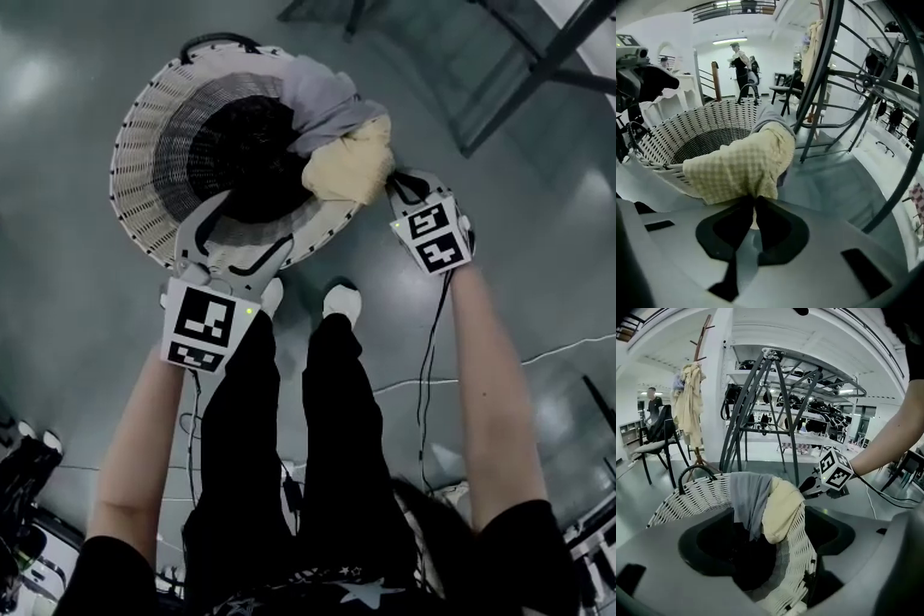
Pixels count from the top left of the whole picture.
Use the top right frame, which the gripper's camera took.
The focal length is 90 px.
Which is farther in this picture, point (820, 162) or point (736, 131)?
point (820, 162)

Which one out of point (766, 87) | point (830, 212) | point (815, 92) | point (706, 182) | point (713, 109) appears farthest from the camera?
point (766, 87)

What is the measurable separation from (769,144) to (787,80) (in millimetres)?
1370

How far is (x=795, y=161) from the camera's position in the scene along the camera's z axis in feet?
2.177

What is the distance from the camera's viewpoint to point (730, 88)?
2.980 meters

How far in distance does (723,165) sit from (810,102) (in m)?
0.362

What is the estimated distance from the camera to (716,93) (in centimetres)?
213.7

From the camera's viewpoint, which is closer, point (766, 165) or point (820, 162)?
point (766, 165)

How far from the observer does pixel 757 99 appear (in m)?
0.276

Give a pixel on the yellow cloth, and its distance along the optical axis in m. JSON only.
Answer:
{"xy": [740, 166], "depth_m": 0.101}

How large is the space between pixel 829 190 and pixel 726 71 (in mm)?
4404

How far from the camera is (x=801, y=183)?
53.2 centimetres

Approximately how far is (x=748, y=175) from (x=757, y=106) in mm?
266

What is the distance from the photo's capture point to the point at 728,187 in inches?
3.92

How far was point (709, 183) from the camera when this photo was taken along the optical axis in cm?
9.3

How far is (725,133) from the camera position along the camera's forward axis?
1.433 feet

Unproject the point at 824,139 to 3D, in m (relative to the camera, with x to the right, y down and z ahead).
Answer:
(0.591, -0.149, 0.922)

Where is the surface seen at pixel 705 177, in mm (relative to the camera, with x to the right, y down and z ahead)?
(-76, 28, 90)
